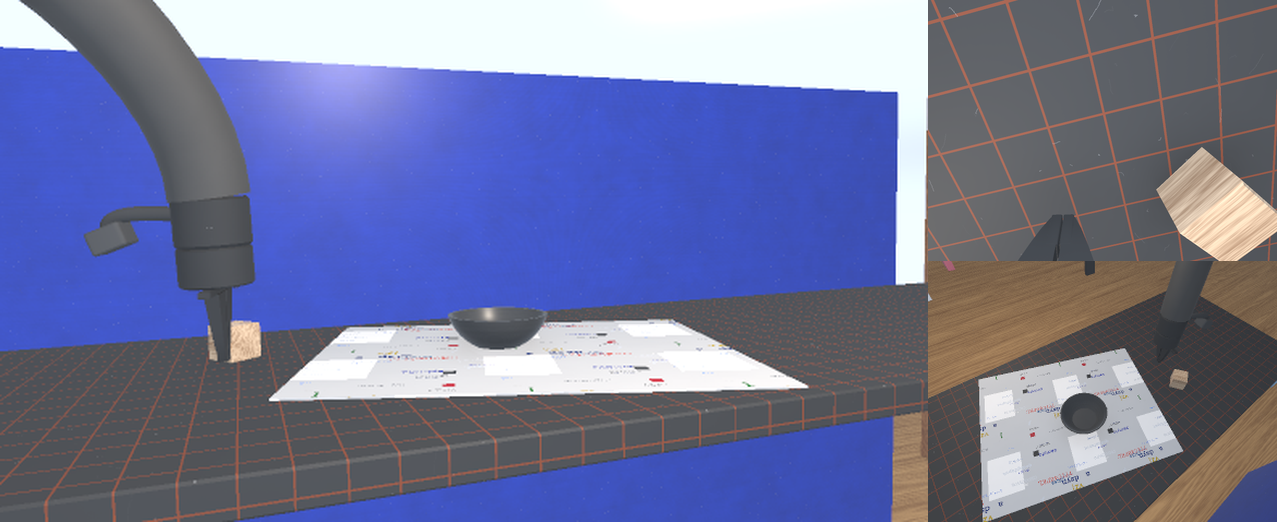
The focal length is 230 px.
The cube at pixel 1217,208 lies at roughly 11.1 cm from the camera.
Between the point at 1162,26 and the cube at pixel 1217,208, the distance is 9.2 cm.
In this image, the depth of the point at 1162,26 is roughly 11.7 cm.
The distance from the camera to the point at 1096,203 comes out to 15.1 cm.
